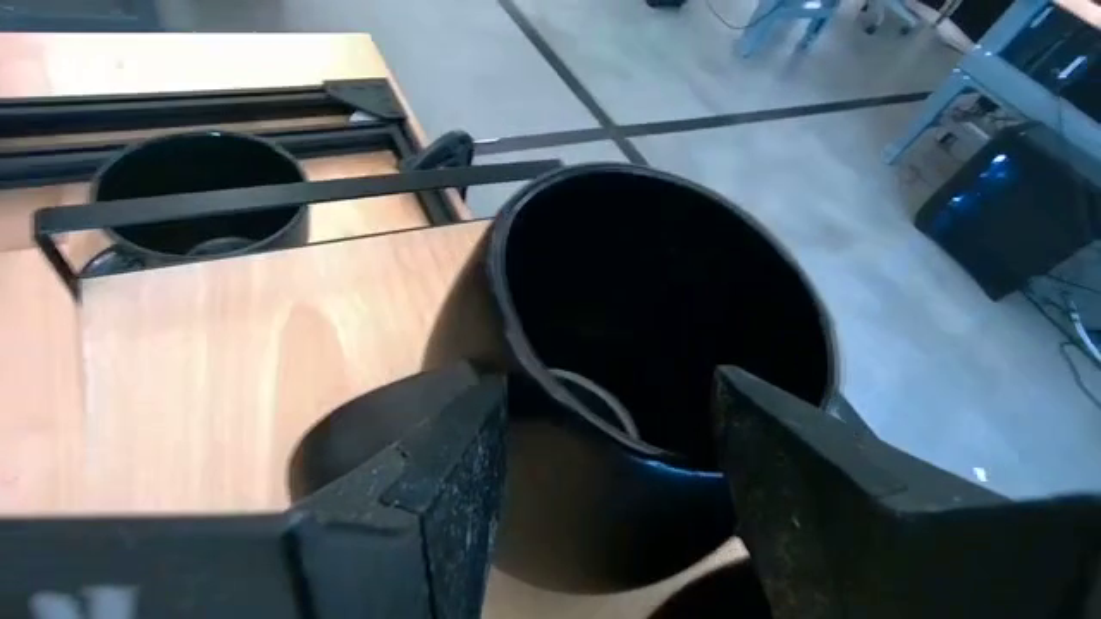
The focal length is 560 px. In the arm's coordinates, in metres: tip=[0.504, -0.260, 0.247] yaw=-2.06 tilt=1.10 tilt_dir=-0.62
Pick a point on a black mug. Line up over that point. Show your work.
Black mug: pixel (203, 160)
Where the gripper would land: (601, 411)
Offset right in the picture ~ -0.199 m
Offset up in the picture ~ 0.245 m
Picture right, in the arm's axes = (cos(yaw), sin(yaw)) = (cos(-2.06), sin(-2.06)) = (-0.470, -0.883)
Picture up, in the arm's axes = (-sin(yaw), cos(yaw)) = (0.883, -0.470)
Move = offset right * picture right + offset up * picture up = -0.199 * (-0.470, -0.883) + 0.245 * (0.883, -0.470) = (0.310, 0.061) m
Target = tip + move = (0.504, -0.260) + (0.310, 0.061) = (0.814, -0.199) m
Length of the move = sqrt(0.310**2 + 0.061**2) = 0.316 m
Lined up already (within 0.02 m)? 0.316 >= 0.02, so no
